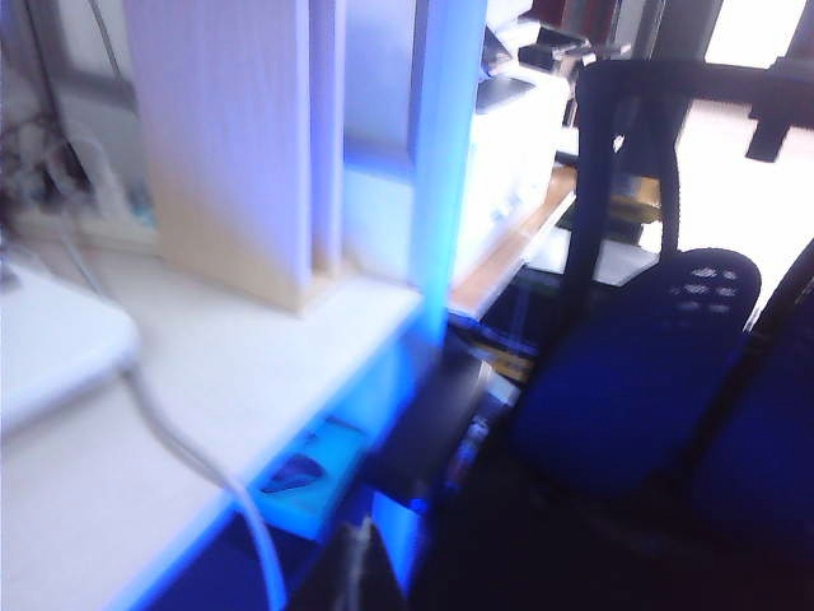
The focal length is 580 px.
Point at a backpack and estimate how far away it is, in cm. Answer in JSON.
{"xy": [636, 368], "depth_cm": 72.1}
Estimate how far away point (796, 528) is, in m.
0.71
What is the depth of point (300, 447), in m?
0.82
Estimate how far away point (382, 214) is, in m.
0.67
